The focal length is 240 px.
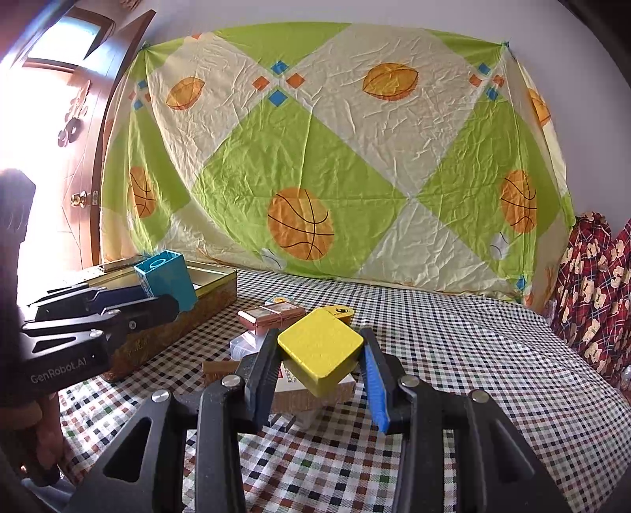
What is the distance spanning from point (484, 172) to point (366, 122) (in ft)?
0.988

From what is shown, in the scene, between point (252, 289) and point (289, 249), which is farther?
point (289, 249)

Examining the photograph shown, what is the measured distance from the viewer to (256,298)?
1.411ft

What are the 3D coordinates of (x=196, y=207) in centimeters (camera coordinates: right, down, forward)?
(-32.5, -17.2, 57.6)

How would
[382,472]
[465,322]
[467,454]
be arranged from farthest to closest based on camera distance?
[465,322] > [382,472] > [467,454]

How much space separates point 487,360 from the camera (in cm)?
25.6

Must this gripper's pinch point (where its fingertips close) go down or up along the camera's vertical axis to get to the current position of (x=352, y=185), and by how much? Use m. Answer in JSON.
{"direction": "up", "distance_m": 0.221}

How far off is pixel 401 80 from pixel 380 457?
0.674m

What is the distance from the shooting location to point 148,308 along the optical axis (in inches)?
4.68

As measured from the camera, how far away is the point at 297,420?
6.18 inches

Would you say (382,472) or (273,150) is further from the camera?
(273,150)

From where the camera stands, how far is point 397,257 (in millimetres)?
516

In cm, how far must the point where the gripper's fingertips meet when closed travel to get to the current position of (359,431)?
10.1

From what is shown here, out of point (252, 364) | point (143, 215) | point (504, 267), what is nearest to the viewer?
point (252, 364)

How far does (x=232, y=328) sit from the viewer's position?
1.019ft

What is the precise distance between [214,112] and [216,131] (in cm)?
6.3

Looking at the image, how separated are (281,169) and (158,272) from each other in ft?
1.438

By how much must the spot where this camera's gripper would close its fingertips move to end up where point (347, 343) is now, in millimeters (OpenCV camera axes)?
(11, -5, -28)

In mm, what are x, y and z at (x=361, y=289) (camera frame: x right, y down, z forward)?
(96, 39, 536)

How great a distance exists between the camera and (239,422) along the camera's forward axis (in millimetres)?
63

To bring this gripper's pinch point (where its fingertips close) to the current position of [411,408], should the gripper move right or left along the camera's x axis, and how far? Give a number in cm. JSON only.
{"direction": "right", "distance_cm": 2.8}

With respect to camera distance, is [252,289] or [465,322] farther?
[252,289]

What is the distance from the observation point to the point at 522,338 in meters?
0.309

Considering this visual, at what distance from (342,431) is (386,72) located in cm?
67.3

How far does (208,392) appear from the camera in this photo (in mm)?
68

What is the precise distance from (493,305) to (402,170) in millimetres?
357

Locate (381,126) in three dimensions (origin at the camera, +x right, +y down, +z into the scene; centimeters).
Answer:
(14.1, -32.3, 45.5)
